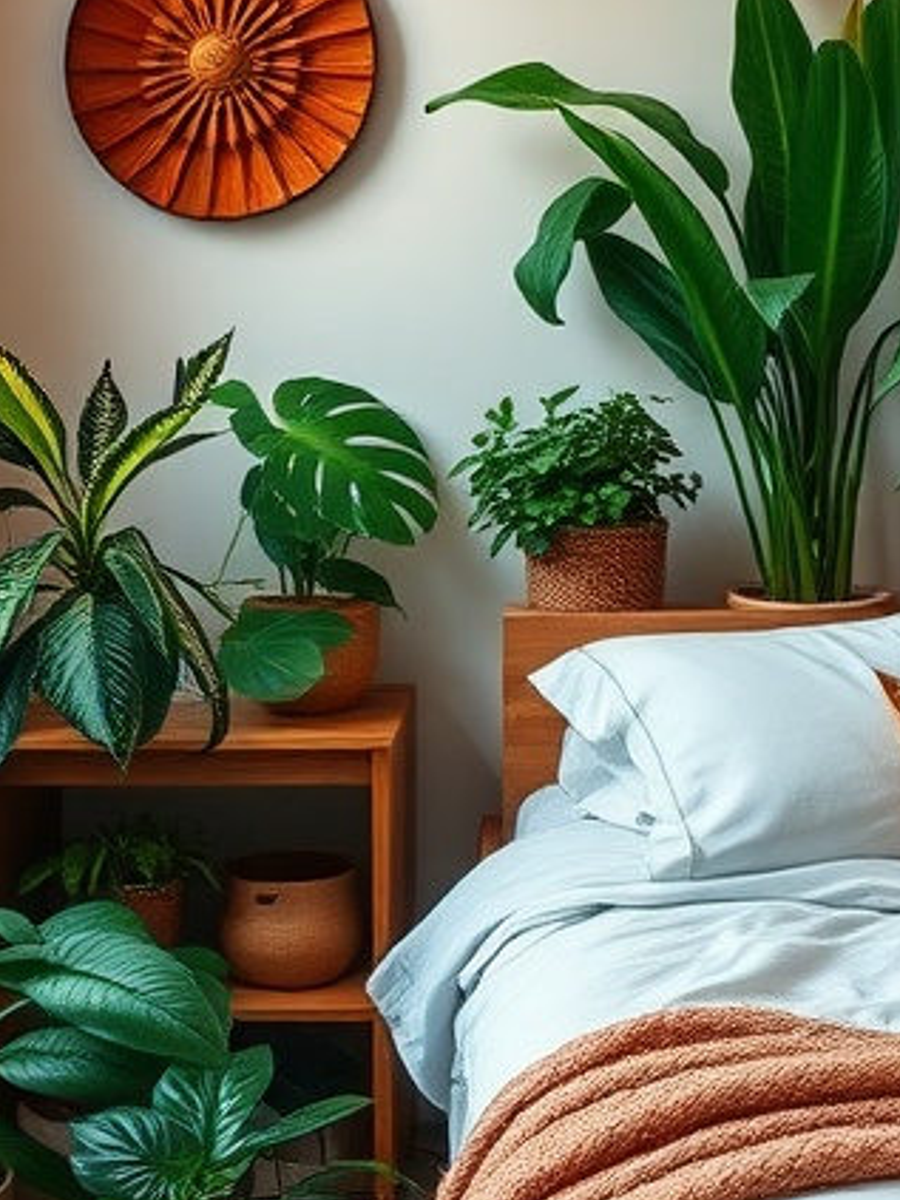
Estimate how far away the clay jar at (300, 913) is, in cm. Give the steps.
Opposite edges: (220, 925), (363, 925)
Actual size ≈ 19.1 cm
Size in pixels = 363 − 220 = 143 px
Focal length ≈ 2300 px
Depth = focal length × actual size ÷ size in pixels = 2300 × 19.1 ÷ 143 = 307.2 cm
